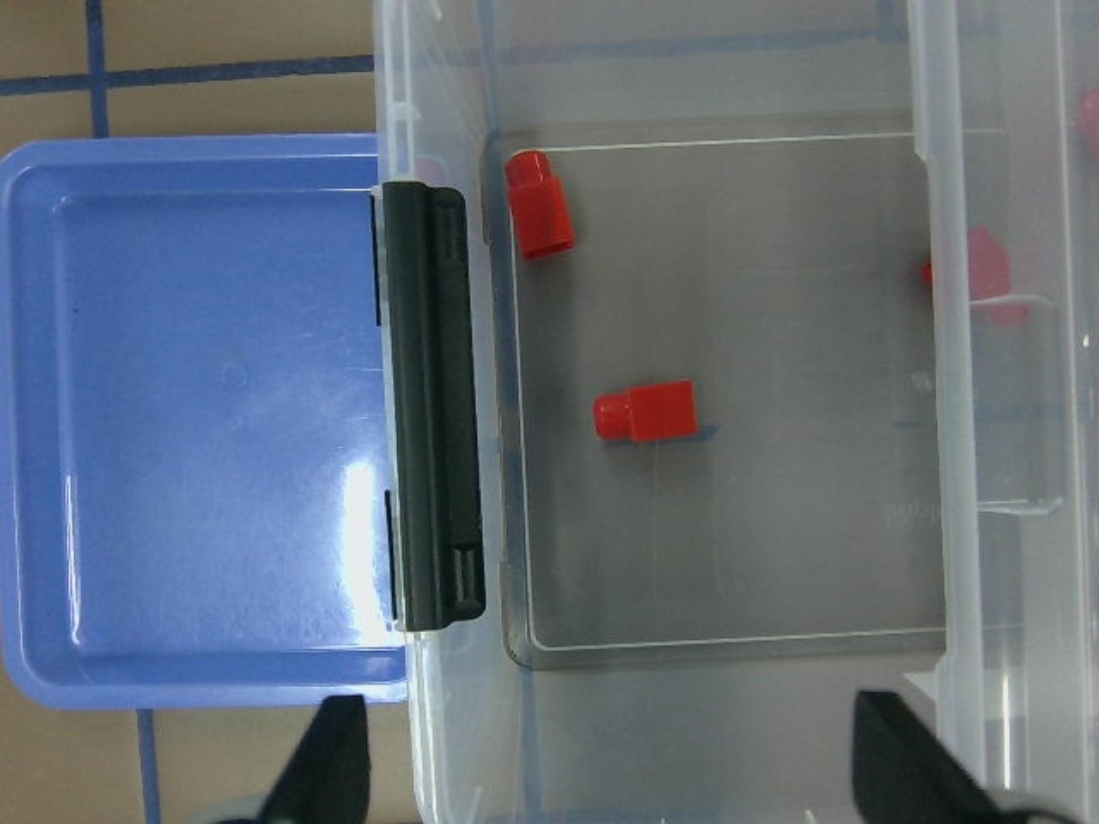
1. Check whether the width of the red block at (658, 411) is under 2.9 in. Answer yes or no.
yes
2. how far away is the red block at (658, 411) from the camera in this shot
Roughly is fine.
18 in
